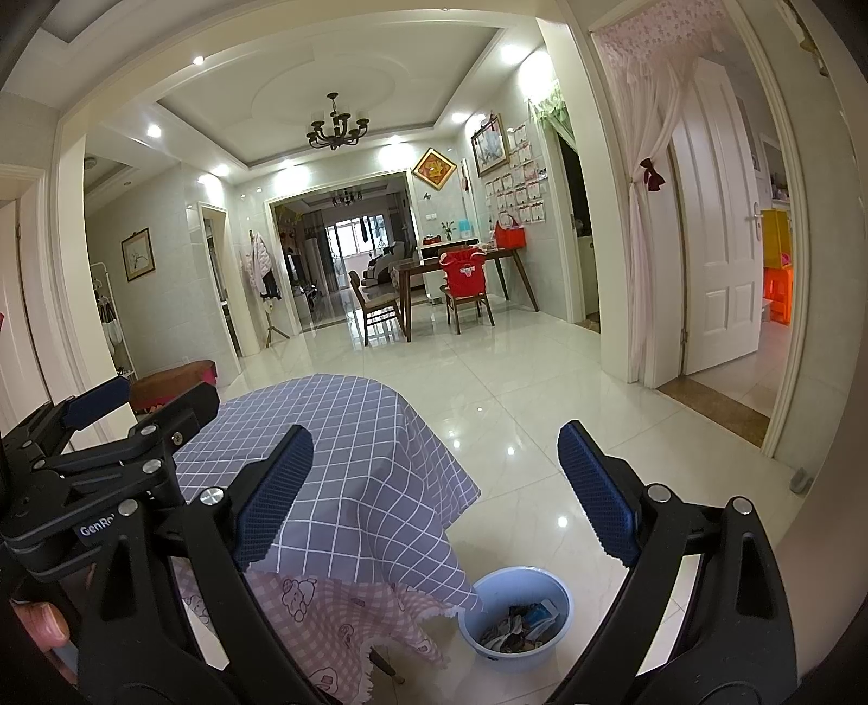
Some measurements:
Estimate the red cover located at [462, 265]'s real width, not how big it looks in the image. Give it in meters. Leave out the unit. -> 0.356
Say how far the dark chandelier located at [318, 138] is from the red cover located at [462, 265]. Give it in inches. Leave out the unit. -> 77.6
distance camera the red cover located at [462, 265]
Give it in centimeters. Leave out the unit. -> 300.7
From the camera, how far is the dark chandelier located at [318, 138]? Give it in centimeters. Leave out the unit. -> 277.4
